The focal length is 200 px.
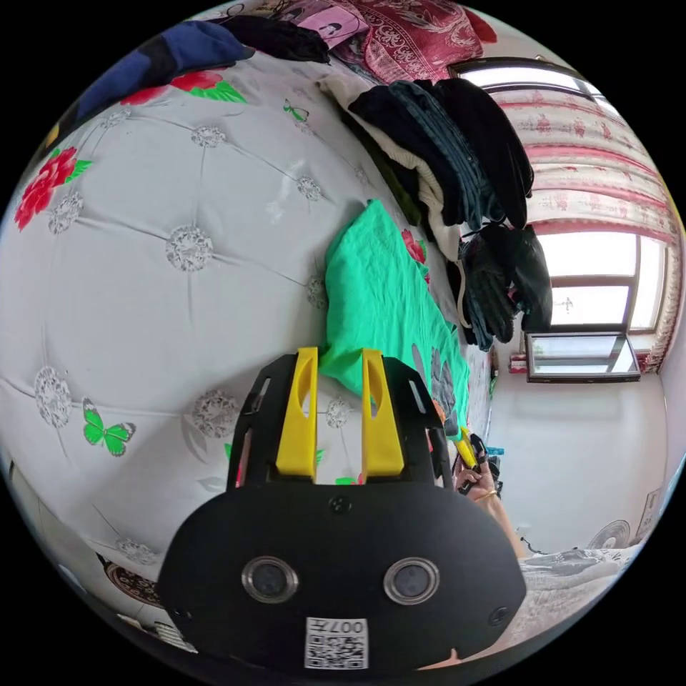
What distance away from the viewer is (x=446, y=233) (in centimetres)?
43.1

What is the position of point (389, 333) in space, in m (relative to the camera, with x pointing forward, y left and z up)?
(0.258, -0.055, 0.022)

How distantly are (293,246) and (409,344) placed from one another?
21.7 cm

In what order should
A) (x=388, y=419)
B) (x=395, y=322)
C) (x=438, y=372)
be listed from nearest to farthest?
(x=388, y=419) → (x=395, y=322) → (x=438, y=372)

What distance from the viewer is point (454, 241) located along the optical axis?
50.4 cm

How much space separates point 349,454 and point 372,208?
322 millimetres

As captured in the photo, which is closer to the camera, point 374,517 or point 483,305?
point 374,517

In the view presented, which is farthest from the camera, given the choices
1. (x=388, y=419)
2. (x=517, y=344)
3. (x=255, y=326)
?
(x=517, y=344)

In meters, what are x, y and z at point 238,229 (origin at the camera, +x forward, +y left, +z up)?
(0.132, 0.087, 0.096)

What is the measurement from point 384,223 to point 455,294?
0.467 metres

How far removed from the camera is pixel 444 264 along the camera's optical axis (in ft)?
1.813

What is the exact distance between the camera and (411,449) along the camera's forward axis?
0.067 meters

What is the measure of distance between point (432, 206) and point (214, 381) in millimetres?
484

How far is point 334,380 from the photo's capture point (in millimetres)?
205

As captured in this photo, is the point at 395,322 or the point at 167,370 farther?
the point at 395,322

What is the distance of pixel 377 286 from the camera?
24.0cm

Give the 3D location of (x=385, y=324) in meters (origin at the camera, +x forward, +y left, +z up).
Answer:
(0.253, -0.050, 0.032)

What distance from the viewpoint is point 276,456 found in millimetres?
64

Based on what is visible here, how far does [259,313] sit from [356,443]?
0.596 feet

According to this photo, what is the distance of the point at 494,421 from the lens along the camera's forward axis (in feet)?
5.913

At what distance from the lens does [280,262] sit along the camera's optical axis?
16.2cm

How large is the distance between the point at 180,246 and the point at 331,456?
9.23 inches

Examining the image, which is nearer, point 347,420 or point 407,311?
point 347,420
